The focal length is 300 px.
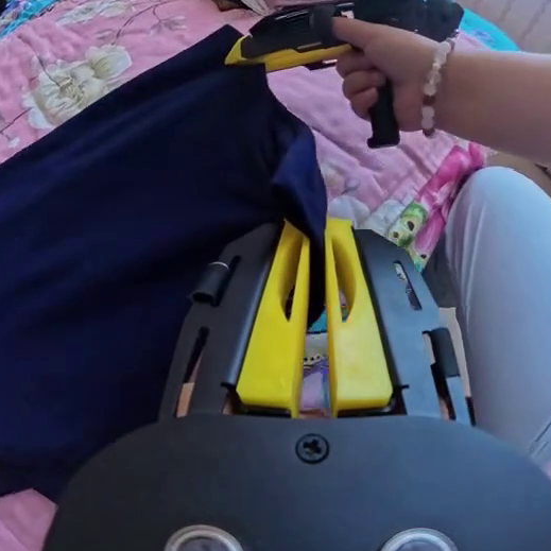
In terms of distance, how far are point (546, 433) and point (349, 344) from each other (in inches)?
9.96

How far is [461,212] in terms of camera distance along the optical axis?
0.367 meters

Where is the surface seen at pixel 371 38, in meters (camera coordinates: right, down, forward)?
(0.065, -0.170, 0.163)

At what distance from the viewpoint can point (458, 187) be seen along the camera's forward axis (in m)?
0.370

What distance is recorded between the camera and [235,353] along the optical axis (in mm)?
75

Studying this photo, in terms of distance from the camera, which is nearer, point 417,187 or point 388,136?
point 388,136

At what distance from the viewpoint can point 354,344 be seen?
2.96 inches

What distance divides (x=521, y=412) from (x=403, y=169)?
0.298 meters

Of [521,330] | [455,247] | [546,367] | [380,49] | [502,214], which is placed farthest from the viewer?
[455,247]

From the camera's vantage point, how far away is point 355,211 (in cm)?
29.3

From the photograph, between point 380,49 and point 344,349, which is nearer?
point 344,349

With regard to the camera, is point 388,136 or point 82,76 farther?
point 82,76

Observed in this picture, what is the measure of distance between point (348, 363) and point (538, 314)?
29.8 centimetres

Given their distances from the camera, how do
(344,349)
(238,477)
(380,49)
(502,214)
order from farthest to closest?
(502,214) > (380,49) > (344,349) > (238,477)

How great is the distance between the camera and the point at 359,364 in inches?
2.79

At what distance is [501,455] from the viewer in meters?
0.044

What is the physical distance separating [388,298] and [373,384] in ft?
0.089

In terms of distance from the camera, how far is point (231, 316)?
83 mm

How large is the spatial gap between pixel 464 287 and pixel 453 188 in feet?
0.471

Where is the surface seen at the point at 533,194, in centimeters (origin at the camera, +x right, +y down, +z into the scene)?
(34.7, -9.4, 29.5)

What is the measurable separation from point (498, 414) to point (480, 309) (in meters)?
0.129

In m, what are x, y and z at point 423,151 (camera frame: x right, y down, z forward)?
(0.190, -0.157, 0.331)

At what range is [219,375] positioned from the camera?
0.072 m
